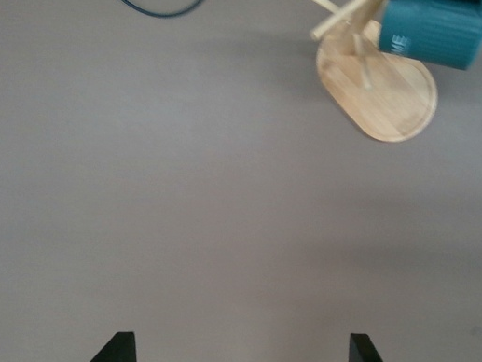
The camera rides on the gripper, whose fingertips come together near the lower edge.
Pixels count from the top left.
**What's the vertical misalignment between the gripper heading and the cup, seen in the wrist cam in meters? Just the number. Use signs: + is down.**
-0.232

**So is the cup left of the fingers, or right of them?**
right

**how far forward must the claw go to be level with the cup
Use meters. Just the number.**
0.211

